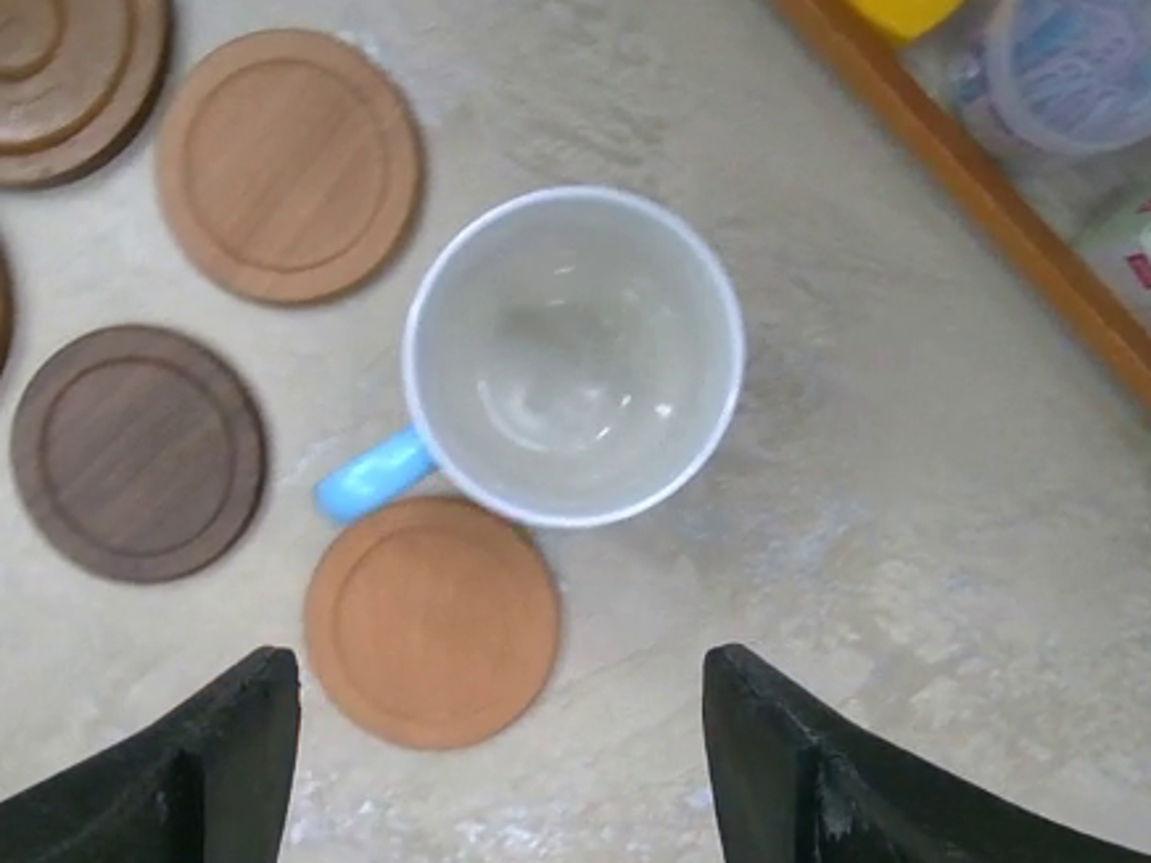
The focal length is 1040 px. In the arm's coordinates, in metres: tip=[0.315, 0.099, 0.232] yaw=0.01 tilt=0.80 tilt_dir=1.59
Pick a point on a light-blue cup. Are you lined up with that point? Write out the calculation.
Light-blue cup: at (576, 325)
Spot straight below the gripper: (515, 539)
Error right in the picture ~ 0.021 m
Error up in the picture ~ 0.072 m
Picture right, in the arm's axes = (cos(yaw), sin(yaw)) = (cos(0.01), sin(0.01)) = (1.000, 0.010)
Picture up, in the arm's axes = (-sin(yaw), cos(yaw)) = (-0.010, 1.000)
Move = error right * picture right + error up * picture up = 0.021 * (1.000, 0.010) + 0.072 * (-0.010, 1.000) = (0.020, 0.072) m
Goal = tip + move = (0.315, 0.099) + (0.020, 0.072) = (0.335, 0.171) m
Distance to move = sqrt(0.020**2 + 0.072**2) = 0.075 m
Lined up (within 0.02 m)? 0.075 >= 0.02, so no
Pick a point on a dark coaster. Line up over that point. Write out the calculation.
Dark coaster: at (135, 439)
Spot straight below the gripper: (515, 539)
Error right in the picture ~ -0.133 m
Error up in the picture ~ 0.036 m
Picture right, in the arm's axes = (cos(yaw), sin(yaw)) = (cos(0.01), sin(0.01)) = (1.000, 0.010)
Picture up, in the arm's axes = (-sin(yaw), cos(yaw)) = (-0.010, 1.000)
Move = error right * picture right + error up * picture up = -0.133 * (1.000, 0.010) + 0.036 * (-0.010, 1.000) = (-0.133, 0.035) m
Goal = tip + move = (0.315, 0.099) + (-0.133, 0.035) = (0.182, 0.134) m
Distance to move = sqrt((-0.133)**2 + 0.035**2) = 0.138 m
Already lined up (within 0.02 m)? 0.138 >= 0.02, so no
